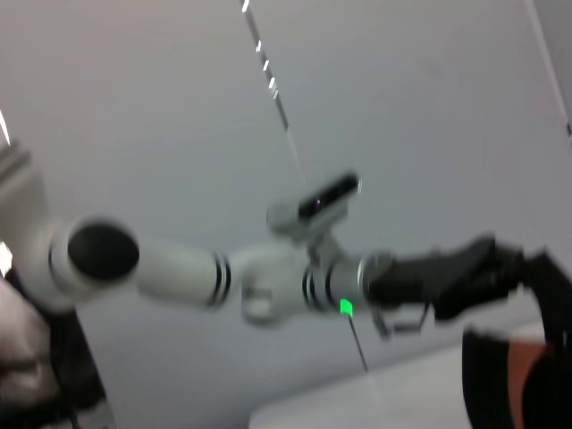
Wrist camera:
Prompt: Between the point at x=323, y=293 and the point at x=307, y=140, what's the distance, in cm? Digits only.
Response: 35

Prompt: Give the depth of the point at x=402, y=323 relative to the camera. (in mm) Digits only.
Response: 838

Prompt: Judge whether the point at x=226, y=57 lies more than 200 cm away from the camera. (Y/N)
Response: N.

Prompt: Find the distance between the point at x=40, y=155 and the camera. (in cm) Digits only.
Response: 81

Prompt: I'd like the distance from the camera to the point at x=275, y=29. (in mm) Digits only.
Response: 793

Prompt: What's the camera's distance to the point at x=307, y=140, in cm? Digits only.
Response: 81

